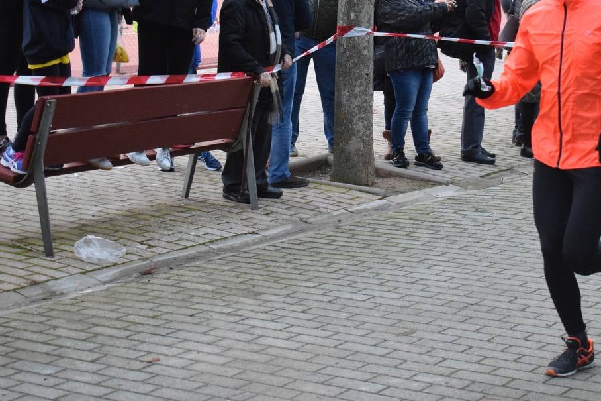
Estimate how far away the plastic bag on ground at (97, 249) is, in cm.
662.9
